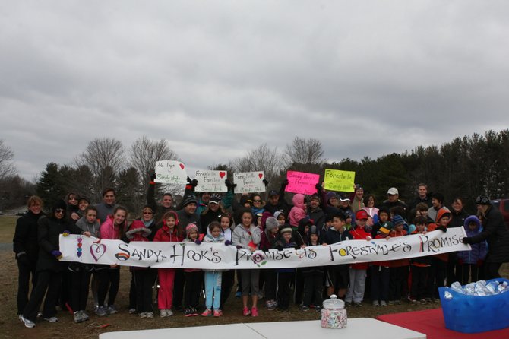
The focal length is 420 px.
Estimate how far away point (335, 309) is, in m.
4.523
